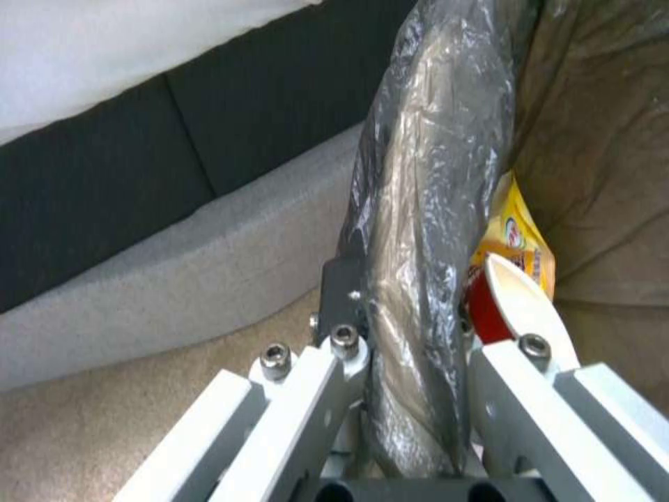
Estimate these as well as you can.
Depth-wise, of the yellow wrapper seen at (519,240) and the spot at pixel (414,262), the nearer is the spot at pixel (414,262).
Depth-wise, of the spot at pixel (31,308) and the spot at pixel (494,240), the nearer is the spot at pixel (494,240).
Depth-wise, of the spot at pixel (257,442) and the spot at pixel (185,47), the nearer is the spot at pixel (257,442).
